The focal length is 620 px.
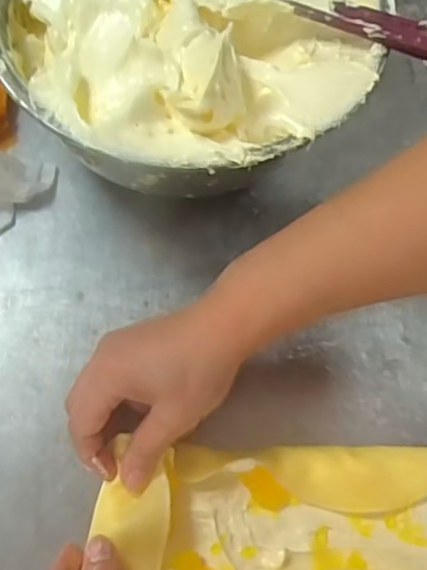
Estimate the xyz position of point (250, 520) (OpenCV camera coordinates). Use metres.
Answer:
(0.021, 0.140, 0.382)

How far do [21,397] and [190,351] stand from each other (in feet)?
0.43

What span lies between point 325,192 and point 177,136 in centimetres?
16.6

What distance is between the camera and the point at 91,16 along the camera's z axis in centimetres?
39.3

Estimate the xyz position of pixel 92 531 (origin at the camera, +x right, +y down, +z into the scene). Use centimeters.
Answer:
(-6.7, 13.5, 34.6)

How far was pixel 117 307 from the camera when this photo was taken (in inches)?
16.90

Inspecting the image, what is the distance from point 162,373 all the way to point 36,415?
0.11 metres

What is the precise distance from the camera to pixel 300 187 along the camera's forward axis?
0.48m

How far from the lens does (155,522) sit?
0.36 metres

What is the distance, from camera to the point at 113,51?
38.2cm

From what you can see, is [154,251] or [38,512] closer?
[38,512]

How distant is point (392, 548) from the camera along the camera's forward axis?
0.39m

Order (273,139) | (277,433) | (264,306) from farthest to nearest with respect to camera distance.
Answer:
(277,433)
(273,139)
(264,306)

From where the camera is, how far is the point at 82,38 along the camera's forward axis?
0.39m

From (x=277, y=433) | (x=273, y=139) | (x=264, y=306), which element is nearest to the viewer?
(x=264, y=306)

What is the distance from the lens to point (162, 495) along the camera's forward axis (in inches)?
14.28

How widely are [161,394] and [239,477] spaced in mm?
85

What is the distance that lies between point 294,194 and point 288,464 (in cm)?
20.1

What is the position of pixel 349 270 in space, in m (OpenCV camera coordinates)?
(0.069, -0.008, 0.324)

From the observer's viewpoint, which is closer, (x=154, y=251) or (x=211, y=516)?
(x=211, y=516)

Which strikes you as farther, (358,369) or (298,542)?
(358,369)

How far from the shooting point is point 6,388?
398mm

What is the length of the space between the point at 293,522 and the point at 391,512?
0.06 meters
